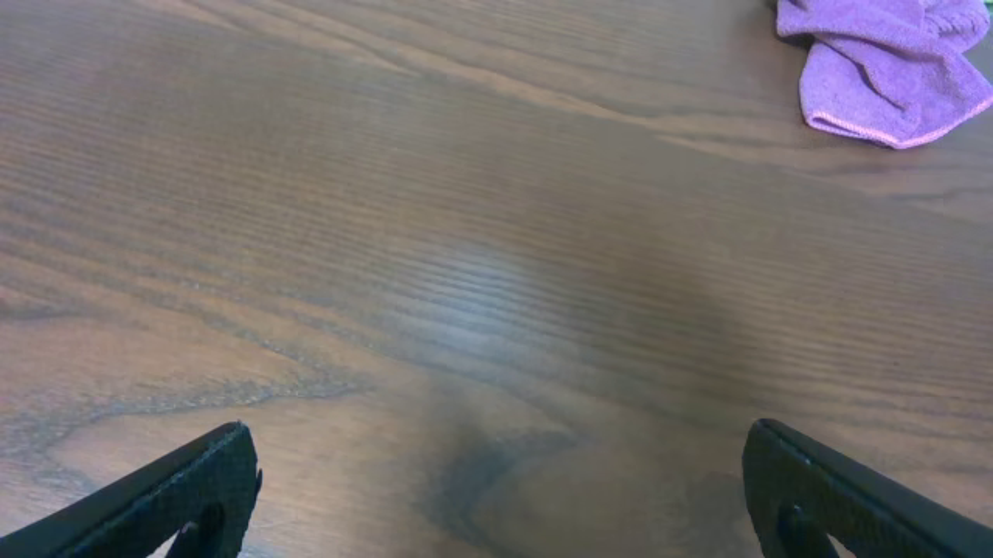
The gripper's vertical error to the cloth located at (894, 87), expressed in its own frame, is 1.9 inches up.
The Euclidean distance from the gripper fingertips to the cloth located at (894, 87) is 14.8 inches.
